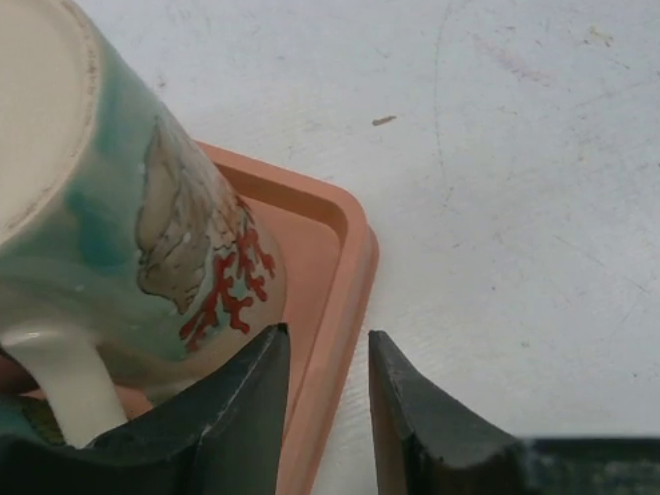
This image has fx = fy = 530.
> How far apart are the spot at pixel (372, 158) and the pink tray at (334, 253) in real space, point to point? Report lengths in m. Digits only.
0.062
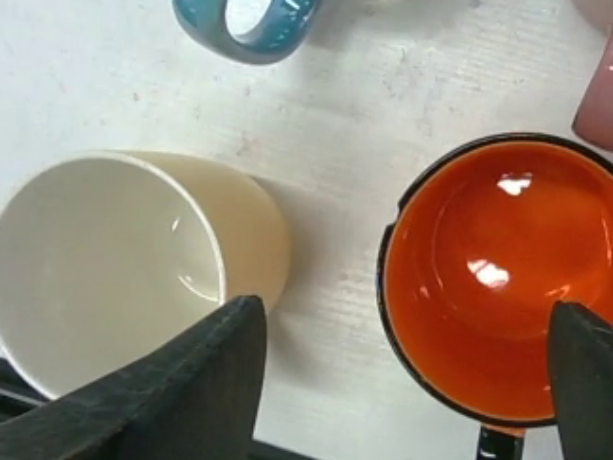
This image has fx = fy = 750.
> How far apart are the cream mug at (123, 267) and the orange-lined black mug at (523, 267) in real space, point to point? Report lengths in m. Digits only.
0.157
